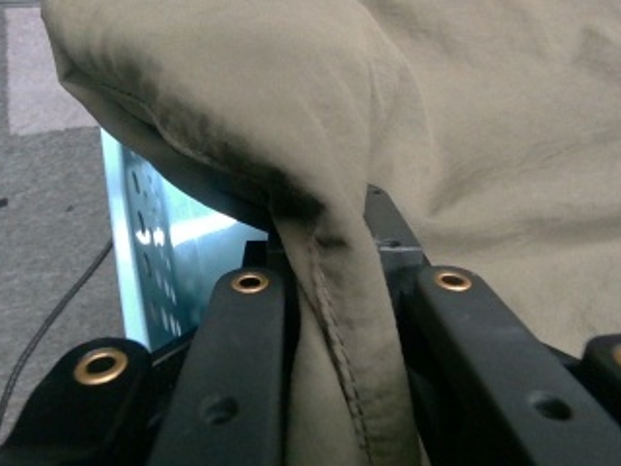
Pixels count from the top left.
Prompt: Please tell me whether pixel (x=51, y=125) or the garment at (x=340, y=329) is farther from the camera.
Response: pixel (x=51, y=125)

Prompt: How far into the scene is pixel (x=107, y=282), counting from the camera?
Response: approximately 0.836 m

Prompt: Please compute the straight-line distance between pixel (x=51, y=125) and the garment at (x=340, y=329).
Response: approximately 1.082 m

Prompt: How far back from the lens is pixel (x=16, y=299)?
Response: approximately 0.793 m

